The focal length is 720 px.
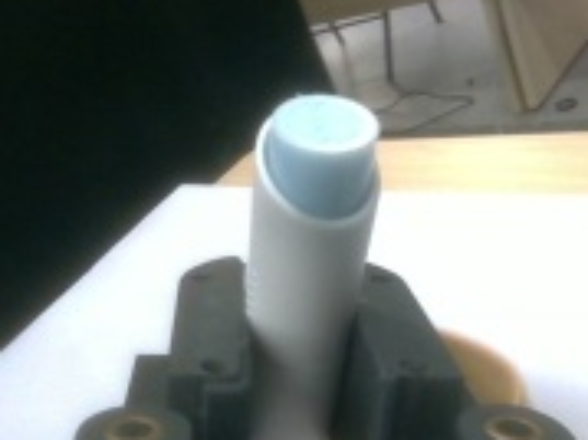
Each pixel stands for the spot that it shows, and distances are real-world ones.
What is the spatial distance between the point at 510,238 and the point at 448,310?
0.203 ft

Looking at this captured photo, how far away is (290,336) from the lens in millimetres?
84

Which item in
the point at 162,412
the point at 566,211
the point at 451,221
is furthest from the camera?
the point at 451,221

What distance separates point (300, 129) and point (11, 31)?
134.2cm

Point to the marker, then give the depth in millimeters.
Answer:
(316, 201), 73 millimeters

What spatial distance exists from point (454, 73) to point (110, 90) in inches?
47.75

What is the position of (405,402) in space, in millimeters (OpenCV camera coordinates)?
(11, 19, 74)

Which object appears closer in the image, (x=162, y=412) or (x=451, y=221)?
(x=162, y=412)

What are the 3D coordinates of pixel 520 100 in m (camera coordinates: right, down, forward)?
(0.565, -0.300, 1.892)

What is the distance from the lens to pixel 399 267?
16.88 inches

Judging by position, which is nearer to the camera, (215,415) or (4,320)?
(215,415)

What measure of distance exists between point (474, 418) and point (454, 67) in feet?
7.585

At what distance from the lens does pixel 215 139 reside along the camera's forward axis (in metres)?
1.584

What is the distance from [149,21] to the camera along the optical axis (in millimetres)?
1473

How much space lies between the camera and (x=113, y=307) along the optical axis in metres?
0.521

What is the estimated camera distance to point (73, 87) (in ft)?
4.421

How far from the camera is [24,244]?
1261mm

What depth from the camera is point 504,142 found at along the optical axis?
53.6 cm
